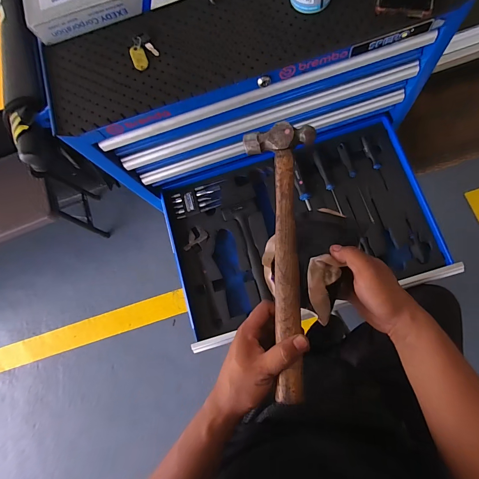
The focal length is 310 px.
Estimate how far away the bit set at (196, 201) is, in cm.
77.9
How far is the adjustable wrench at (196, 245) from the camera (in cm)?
74.4
